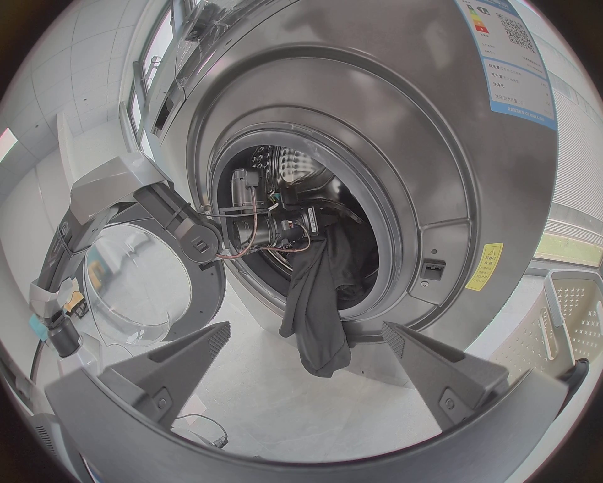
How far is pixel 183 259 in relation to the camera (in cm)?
30.8

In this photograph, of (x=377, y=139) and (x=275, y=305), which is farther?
(x=275, y=305)

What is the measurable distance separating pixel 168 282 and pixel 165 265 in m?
0.042

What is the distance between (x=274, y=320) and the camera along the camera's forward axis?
0.450m

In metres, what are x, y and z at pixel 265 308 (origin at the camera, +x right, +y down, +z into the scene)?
(-0.098, 0.181, 0.419)

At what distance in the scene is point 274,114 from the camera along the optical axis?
13.1cm

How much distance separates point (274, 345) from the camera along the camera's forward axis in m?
0.557

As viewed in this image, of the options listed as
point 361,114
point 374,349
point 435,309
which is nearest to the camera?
point 361,114

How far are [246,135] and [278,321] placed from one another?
444 mm

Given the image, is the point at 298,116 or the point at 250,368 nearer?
the point at 298,116

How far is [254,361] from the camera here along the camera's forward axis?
511 mm

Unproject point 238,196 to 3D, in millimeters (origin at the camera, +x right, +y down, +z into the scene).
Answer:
(-88, -63, 216)

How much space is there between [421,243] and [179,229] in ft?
0.937

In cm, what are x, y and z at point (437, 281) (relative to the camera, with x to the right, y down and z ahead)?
(13.7, 4.1, 13.3)

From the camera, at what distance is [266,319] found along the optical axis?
49.6 cm

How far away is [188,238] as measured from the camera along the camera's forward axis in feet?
0.649

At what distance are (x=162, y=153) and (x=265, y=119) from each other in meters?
0.339

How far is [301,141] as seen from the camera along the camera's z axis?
0.433ft

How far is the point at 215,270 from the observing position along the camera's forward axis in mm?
347

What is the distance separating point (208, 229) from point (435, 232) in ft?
0.839

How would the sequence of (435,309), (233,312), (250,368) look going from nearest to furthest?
1. (435,309)
2. (250,368)
3. (233,312)

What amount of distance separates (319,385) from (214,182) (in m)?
0.601

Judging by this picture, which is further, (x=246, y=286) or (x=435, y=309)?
(x=246, y=286)
